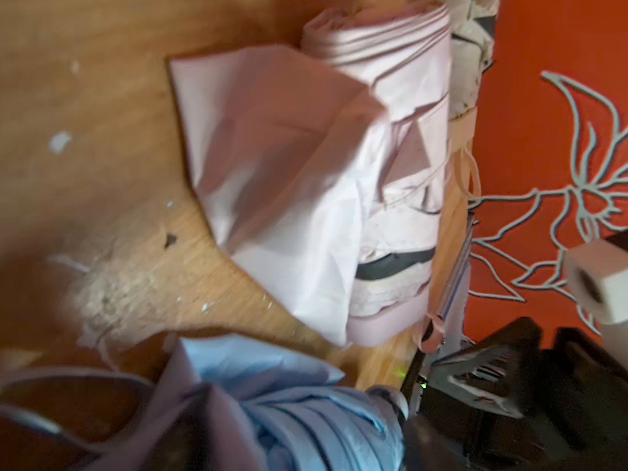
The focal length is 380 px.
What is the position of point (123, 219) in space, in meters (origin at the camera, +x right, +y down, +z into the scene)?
(-0.050, -0.004, 0.098)

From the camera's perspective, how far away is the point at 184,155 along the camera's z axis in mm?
111

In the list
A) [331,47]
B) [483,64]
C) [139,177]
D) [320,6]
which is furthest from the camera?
[483,64]

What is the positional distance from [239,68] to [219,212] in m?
0.042

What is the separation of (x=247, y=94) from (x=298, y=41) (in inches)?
1.81

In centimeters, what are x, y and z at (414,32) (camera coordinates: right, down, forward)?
(3.6, -6.8, 13.6)

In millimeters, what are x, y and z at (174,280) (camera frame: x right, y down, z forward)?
(-43, 13, 117)

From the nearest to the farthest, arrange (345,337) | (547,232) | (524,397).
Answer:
(345,337), (524,397), (547,232)

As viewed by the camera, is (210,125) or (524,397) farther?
(524,397)

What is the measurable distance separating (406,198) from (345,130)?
68 millimetres

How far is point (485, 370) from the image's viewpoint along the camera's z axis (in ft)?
1.057

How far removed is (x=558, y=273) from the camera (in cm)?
61.3

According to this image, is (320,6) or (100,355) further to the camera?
(320,6)

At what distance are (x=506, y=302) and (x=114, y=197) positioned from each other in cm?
71.5

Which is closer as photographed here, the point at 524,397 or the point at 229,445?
the point at 229,445

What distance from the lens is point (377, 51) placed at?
0.422 ft

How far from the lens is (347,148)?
0.104 m

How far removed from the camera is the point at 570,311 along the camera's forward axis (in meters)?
0.634

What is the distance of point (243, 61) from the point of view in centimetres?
11.7

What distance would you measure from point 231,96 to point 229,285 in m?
0.063

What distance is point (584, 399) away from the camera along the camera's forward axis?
267 mm

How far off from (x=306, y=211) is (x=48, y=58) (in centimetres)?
7.0

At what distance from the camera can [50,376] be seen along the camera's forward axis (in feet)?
0.293
